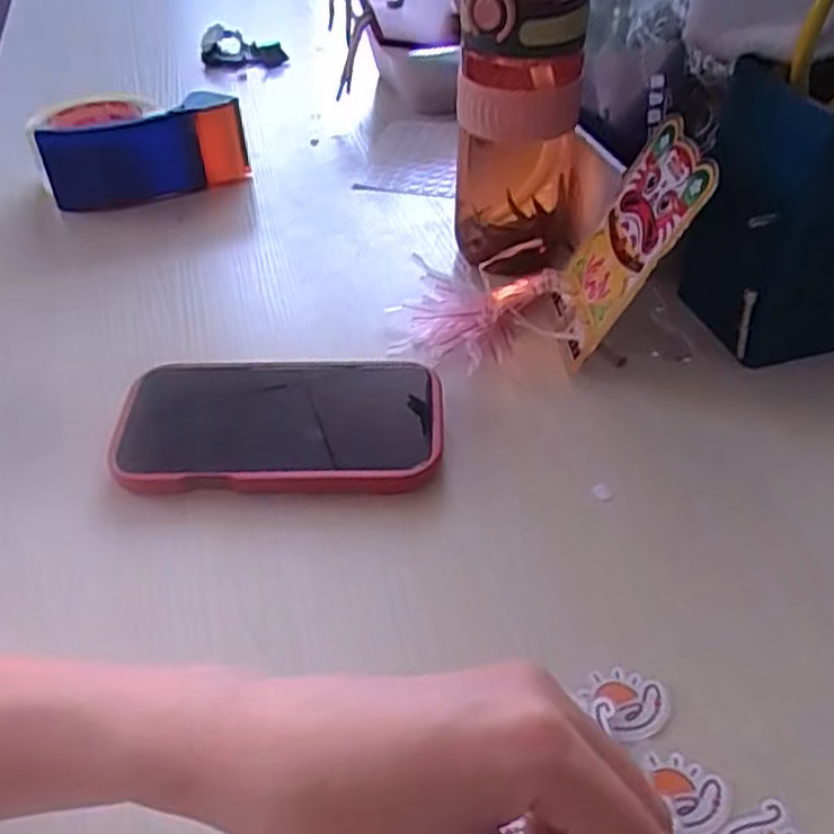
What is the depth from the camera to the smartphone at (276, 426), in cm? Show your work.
Edges: (114, 426), (443, 426)
Real size parallel to the image plane ≈ 17.2 cm
Apparent size = 443 - 114 = 329 px
Focal length ≈ 790 px
Depth = focal length * real size / apparent size = 790 * 17.2 / 329 = 41.3 cm
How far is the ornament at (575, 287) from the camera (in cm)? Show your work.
Edges: (390, 352), (718, 177)
Real size parallel to the image plane ≈ 21.0 cm
Apparent size = sqrt((718 - 390)^2 + (352 - 177)^2) = 372 px
Depth = focal length * real size / apparent size = 790 * 21.0 / 372 = 44.6 cm
